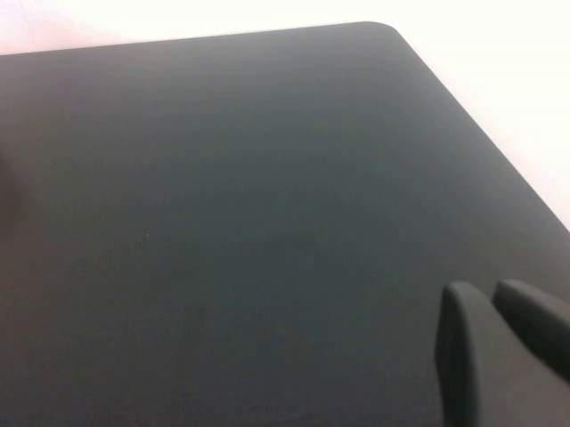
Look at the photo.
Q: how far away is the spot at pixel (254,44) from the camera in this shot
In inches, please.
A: 22.1 inches
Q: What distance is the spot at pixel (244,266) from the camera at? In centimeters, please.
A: 32.3 centimeters
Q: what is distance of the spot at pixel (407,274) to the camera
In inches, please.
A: 12.7 inches
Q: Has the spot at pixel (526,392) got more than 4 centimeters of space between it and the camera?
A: yes
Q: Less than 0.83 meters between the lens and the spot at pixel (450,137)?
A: yes
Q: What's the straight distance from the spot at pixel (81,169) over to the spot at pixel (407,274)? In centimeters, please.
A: 24.0 centimeters
